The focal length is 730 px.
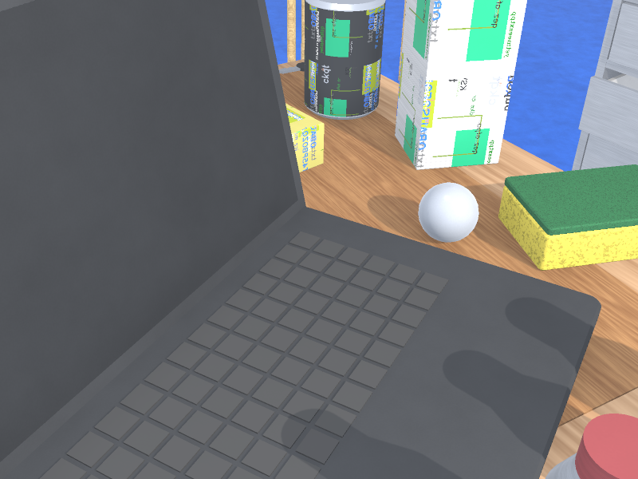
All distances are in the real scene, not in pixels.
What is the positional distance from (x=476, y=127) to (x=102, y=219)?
1.133ft

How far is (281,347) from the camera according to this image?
0.416 metres

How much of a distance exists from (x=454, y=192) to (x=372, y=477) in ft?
0.748

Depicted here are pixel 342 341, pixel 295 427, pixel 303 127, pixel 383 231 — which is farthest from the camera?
pixel 303 127

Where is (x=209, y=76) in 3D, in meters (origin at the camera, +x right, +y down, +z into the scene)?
(-0.066, -0.098, 0.436)

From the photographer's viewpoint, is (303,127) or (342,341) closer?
(342,341)

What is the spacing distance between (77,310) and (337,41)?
0.382 metres

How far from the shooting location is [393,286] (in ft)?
1.527

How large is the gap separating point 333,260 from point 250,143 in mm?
96

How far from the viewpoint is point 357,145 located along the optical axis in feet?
2.150

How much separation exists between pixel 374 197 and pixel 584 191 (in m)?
0.158

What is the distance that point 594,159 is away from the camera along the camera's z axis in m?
1.562

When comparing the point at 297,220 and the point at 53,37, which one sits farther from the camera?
the point at 297,220

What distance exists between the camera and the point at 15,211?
0.331 meters

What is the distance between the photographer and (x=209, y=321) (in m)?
0.435

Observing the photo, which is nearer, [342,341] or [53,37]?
[53,37]

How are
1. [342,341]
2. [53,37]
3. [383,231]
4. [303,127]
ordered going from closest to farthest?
1. [53,37]
2. [342,341]
3. [383,231]
4. [303,127]

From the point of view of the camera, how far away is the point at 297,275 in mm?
473

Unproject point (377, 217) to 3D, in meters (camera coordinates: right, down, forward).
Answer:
(0.045, -0.017, 0.557)

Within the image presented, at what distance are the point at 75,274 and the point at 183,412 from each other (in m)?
0.089

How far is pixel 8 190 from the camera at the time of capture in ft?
1.072

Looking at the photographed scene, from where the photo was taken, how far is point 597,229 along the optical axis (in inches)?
19.33

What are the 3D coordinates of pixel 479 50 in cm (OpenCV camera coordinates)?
(12.5, -14.7, 56.8)
